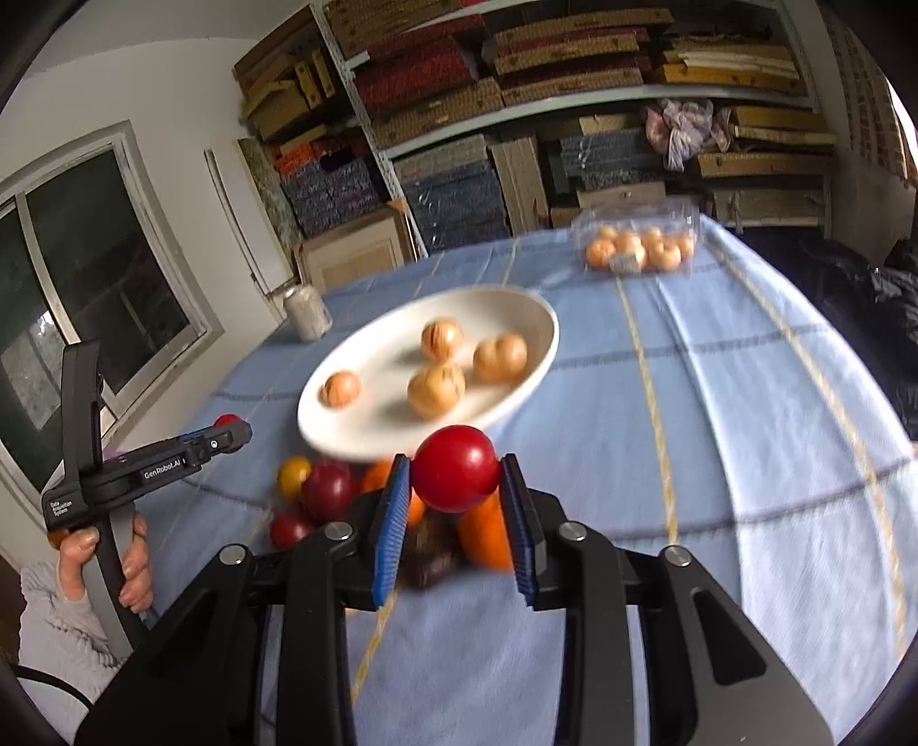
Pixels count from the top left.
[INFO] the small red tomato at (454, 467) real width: 0.031m.
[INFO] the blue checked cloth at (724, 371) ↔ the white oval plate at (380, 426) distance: 0.294m.
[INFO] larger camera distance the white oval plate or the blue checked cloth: The white oval plate.
